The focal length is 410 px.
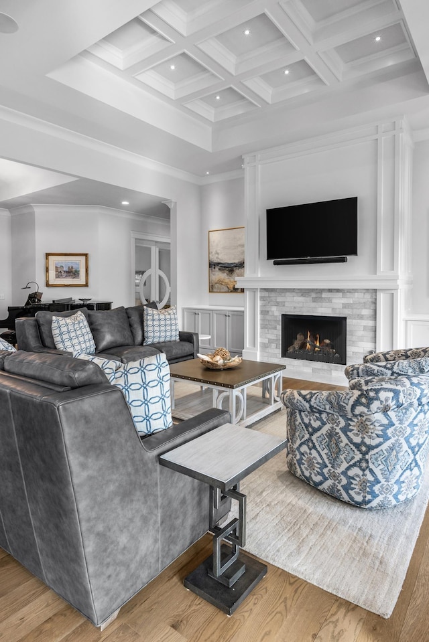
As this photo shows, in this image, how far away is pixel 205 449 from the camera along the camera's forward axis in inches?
61.9

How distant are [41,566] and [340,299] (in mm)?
4344

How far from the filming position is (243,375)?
3396 mm

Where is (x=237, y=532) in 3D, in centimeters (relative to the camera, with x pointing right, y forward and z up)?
(10, 183, -95)

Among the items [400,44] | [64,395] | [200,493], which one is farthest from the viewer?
[400,44]

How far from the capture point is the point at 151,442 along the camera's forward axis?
1618 mm

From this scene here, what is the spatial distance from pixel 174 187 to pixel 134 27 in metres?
3.04

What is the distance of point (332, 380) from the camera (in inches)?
203

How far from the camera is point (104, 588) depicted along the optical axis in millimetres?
1427

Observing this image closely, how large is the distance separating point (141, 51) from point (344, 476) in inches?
160

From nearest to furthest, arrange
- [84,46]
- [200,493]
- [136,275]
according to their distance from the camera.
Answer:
1. [200,493]
2. [84,46]
3. [136,275]

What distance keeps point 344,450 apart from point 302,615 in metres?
0.85

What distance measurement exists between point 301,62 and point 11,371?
4.14 metres

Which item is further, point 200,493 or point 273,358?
point 273,358

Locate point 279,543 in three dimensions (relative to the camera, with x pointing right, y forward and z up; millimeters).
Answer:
(311, 1950, -1070)

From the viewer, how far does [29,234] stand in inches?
302

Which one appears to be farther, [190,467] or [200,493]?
[200,493]

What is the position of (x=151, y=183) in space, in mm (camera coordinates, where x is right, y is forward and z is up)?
(-959, 6203, 2102)

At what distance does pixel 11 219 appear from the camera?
8125 mm

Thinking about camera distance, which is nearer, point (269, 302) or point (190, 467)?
point (190, 467)

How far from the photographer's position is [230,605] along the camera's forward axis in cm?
154

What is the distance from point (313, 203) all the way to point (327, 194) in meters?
0.20

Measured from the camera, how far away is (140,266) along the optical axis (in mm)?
8594
